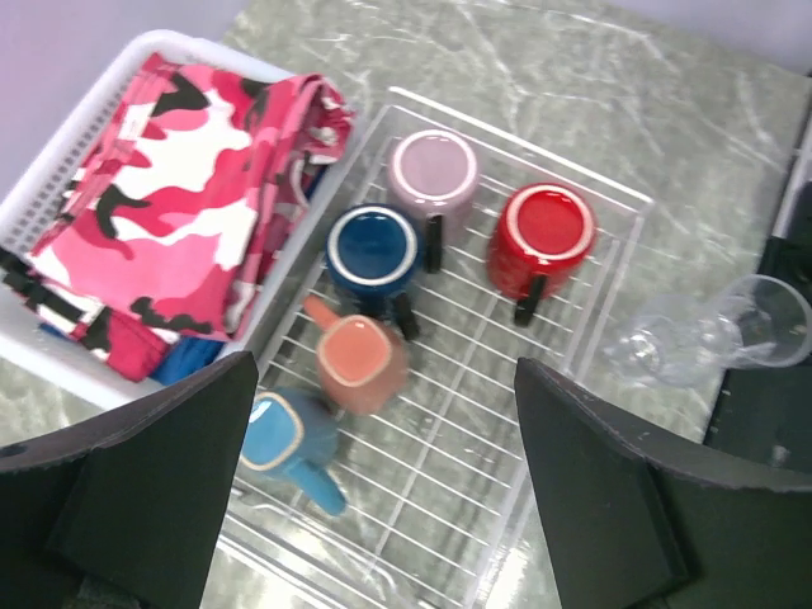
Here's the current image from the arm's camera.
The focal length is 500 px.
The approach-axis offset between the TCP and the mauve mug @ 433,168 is 0.288 m.
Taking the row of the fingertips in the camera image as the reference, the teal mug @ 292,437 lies below it.
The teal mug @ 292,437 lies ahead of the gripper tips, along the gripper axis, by 0.071 m.
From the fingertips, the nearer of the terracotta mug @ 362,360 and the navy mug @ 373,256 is the terracotta mug.
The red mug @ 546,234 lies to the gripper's right.
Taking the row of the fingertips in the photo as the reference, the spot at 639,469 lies below it.
